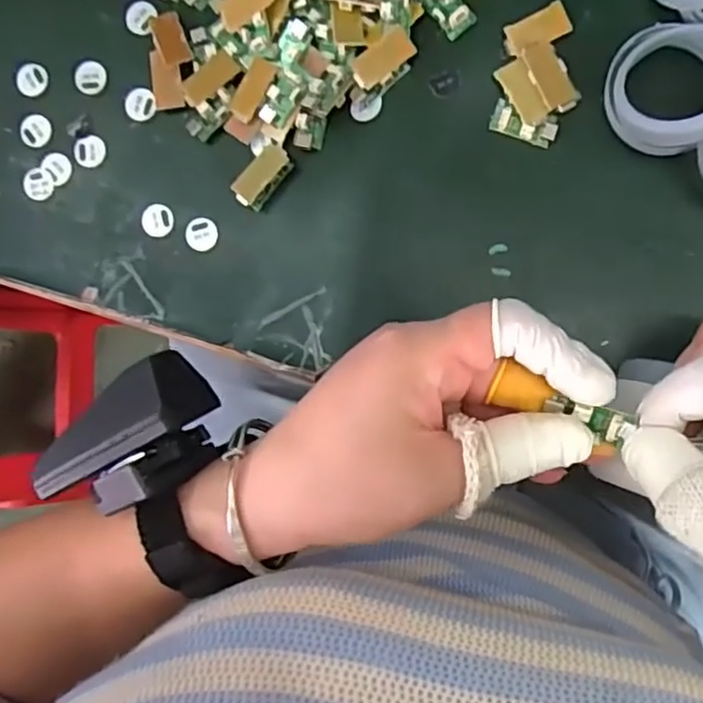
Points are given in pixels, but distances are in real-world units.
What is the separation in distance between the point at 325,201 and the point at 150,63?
0.391ft

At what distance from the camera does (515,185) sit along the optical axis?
1.054ft

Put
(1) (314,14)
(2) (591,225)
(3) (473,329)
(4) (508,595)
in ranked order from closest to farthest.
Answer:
(3) (473,329) < (4) (508,595) < (2) (591,225) < (1) (314,14)

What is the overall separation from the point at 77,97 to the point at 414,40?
186mm

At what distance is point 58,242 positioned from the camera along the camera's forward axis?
1.224ft

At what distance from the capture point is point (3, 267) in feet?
1.26

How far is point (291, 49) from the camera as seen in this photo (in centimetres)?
34.4

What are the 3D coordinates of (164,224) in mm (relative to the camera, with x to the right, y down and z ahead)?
(-95, -65, 361)

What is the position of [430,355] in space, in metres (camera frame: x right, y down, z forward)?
(0.028, 0.002, 0.214)

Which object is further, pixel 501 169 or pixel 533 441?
pixel 501 169

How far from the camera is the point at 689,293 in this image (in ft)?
0.98

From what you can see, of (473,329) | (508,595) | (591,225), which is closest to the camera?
(473,329)

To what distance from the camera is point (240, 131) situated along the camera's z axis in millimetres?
352

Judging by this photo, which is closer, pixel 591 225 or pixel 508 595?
pixel 508 595

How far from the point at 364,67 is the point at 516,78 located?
0.08m

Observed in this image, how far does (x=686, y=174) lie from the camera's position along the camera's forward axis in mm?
300

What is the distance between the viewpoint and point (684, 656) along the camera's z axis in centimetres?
28.7

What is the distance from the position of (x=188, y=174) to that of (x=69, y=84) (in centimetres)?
8.6

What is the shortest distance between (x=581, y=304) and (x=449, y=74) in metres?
0.13

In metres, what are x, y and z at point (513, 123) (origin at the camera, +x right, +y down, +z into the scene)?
(0.083, -0.112, 0.320)

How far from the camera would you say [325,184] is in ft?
1.12

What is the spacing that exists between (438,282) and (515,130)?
0.08 metres
